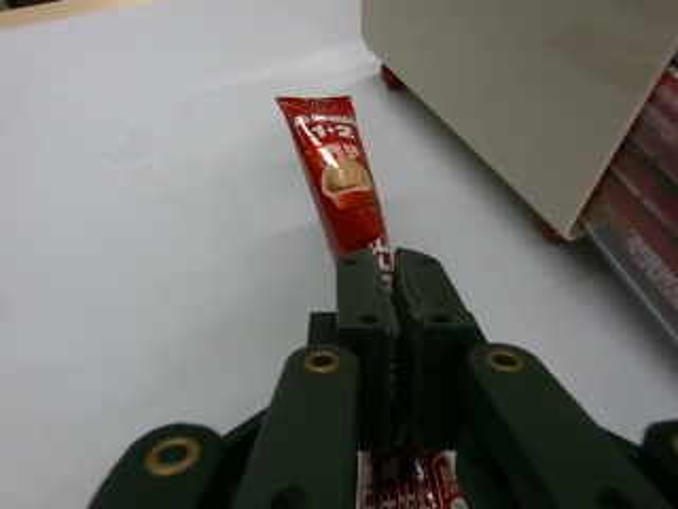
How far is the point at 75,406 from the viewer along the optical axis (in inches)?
5.72

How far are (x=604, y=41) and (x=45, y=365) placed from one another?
0.195 m

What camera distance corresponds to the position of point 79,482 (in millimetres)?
131

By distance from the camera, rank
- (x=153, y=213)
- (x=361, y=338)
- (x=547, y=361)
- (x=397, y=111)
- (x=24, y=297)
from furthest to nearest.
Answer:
(x=397, y=111)
(x=153, y=213)
(x=24, y=297)
(x=547, y=361)
(x=361, y=338)

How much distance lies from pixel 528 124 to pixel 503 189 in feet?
0.160

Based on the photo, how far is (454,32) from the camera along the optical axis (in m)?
0.173

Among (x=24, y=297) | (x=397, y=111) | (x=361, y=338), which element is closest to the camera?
(x=361, y=338)

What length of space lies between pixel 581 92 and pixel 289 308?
11.5 centimetres

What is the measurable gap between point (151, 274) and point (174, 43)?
0.590ft

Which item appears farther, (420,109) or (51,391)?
(420,109)

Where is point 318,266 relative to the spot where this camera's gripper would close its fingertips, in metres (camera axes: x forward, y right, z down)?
(0.064, -0.019, -0.003)

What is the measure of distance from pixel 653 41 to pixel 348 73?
0.578 feet

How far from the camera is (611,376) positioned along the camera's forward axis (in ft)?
0.482

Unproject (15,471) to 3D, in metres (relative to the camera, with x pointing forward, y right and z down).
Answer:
(0.134, -0.093, 0.063)

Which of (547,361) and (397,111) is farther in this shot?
(397,111)

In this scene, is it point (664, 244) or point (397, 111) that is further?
point (397, 111)

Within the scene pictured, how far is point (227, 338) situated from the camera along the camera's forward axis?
0.521 feet

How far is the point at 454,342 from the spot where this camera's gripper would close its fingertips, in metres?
0.041

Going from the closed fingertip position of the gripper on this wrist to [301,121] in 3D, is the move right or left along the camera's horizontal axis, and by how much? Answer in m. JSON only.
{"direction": "left", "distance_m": 0.023}

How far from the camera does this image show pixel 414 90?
8.43 inches

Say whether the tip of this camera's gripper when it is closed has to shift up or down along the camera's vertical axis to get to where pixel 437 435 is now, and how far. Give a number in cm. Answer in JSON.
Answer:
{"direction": "down", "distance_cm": 2.3}

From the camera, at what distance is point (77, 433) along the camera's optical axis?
140 mm

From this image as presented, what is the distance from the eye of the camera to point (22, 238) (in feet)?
0.622

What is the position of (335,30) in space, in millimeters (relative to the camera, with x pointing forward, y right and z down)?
(293, -2, -143)

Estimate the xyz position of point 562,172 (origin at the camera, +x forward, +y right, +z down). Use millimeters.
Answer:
(148, 73, -27)

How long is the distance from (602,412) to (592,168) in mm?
75

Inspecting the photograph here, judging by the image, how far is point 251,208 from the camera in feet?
0.645
